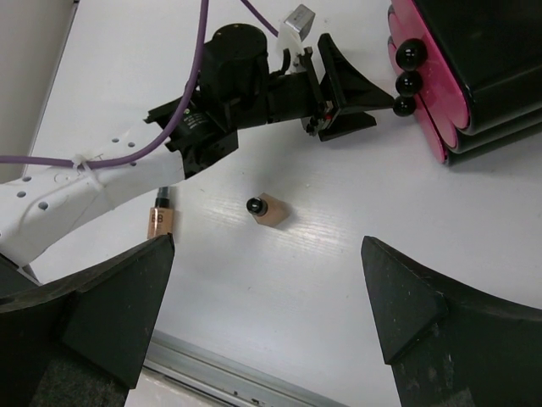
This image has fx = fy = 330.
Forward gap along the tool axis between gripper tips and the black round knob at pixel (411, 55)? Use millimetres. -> 238 mm
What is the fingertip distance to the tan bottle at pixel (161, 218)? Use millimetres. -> 423 mm
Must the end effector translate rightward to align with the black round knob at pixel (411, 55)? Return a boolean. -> true
